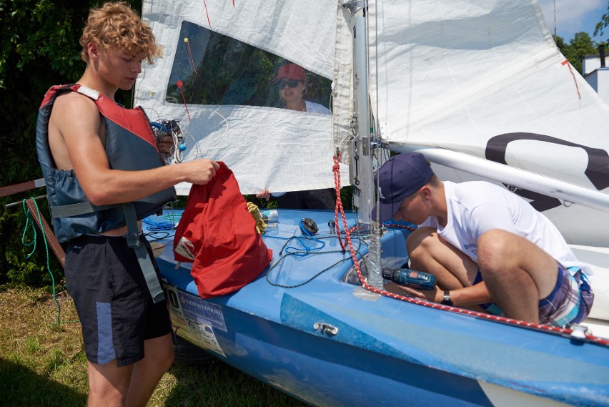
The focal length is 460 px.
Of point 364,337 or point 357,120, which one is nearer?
point 364,337

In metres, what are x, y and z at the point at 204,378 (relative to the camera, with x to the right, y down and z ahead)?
(-0.54, 0.94, 2.46)

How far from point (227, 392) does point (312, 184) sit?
1.33m

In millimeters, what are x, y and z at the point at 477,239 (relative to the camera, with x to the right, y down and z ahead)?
(640, 135, 1690)

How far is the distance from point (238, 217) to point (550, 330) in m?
1.10

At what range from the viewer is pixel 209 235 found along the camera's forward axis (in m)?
1.67

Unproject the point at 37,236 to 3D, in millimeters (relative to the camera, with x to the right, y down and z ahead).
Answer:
(-2230, 275, 3809)

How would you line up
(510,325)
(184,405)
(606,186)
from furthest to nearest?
1. (184,405)
2. (606,186)
3. (510,325)

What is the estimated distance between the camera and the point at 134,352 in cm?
152

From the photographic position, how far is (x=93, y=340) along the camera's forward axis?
150 cm

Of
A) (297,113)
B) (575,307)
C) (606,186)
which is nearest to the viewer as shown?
(575,307)

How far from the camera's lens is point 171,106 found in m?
2.74

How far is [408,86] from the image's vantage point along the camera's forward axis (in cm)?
220

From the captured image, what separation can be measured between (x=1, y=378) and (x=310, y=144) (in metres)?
2.22

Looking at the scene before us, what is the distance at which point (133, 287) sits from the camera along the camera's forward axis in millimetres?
1552

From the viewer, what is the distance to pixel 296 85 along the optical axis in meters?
2.72

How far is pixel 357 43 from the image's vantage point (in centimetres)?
199

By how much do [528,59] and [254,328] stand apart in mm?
1843

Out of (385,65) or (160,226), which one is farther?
(160,226)

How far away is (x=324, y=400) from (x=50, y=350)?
209 cm

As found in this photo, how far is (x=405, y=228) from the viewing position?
240cm

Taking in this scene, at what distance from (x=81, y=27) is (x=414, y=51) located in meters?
2.74

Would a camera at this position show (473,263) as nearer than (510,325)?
No
